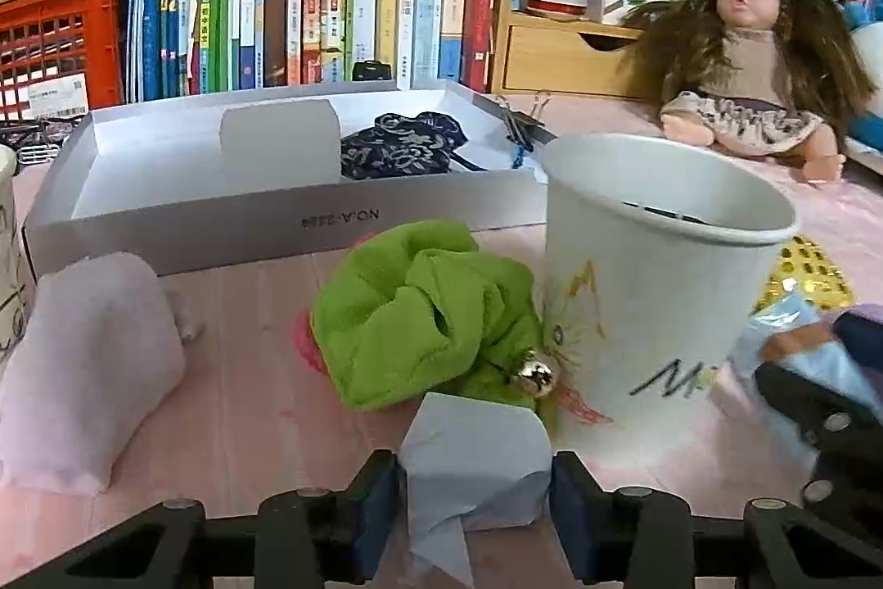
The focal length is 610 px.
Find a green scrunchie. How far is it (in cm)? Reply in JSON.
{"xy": [424, 316], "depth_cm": 16.9}
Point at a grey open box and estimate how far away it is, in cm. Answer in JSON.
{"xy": [260, 210], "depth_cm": 25.9}
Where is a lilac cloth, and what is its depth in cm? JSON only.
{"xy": [89, 365], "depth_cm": 14.8}
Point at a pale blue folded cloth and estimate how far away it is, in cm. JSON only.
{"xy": [473, 465], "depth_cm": 14.5}
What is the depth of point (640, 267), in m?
0.148
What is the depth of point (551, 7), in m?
0.576
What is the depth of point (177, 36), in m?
0.468
